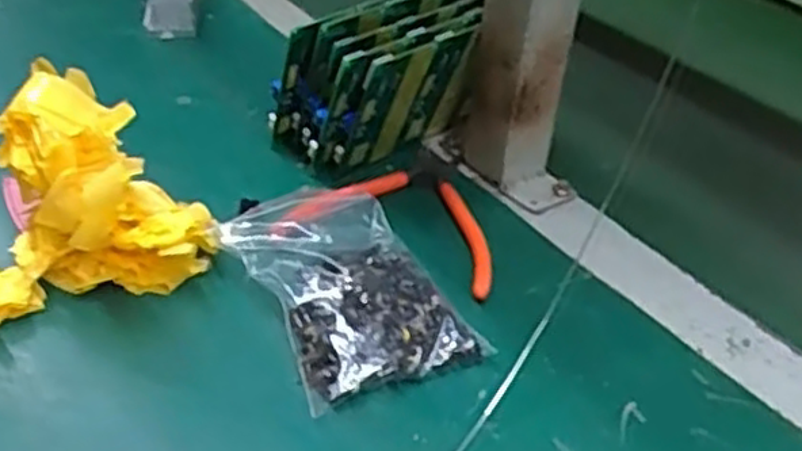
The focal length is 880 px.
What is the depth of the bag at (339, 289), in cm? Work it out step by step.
Endpoints: (297, 190), (400, 383)
Real span ≈ 12.3 cm
Span in the image = sqrt((400 - 297)^2 + (383 - 190)^2) = 219 px
Depth = focal length * real span / span in the image = 880 * 12.3 / 219 = 49.4 cm
